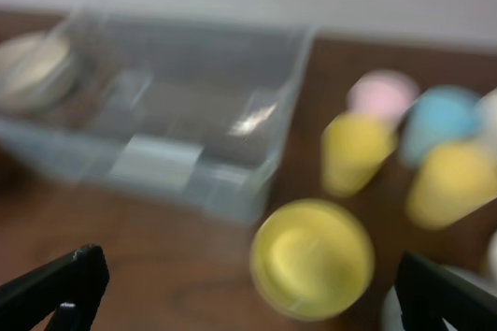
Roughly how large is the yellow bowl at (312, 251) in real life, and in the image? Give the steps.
Physical size ≈ 14.7 cm
Edges: (268, 302), (354, 217)
Apparent size = √((354 - 268)² + (302 - 217)²) = 121 px
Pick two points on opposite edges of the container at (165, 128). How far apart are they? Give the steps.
Physical size ≈ 25.8 cm
Edges: (109, 184), (149, 18)
Apparent size = √((149 - 109)² + (184 - 18)²) = 171 px
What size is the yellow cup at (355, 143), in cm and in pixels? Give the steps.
Physical size ≈ 11.0 cm
Edges: (323, 186), (375, 119)
Apparent size = √((375 - 323)² + (186 - 119)²) = 85 px
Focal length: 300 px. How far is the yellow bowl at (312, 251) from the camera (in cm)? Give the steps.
Distance = focal length · physical size / apparent size = 300 · 14.7 / 121 = 36.4 cm
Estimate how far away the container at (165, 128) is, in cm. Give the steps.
Distance = focal length · physical size / apparent size = 300 · 25.8 / 171 = 45.3 cm
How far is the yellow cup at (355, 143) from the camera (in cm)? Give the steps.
Distance = focal length · physical size / apparent size = 300 · 11.0 / 85 = 38.8 cm
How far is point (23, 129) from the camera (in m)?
0.331
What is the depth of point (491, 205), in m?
0.377
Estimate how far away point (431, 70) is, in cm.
53.9
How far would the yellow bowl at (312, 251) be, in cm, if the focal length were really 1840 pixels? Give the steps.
Distance = focal length · physical size / apparent size = 1840 · 14.7 / 121 = 223.5 cm
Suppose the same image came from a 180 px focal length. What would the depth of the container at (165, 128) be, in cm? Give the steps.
Distance = focal length · physical size / apparent size = 180 · 25.8 / 171 = 27.2 cm
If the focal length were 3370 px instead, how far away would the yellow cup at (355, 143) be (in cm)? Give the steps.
Distance = focal length · physical size / apparent size = 3370 · 11.0 / 85 = 436.1 cm
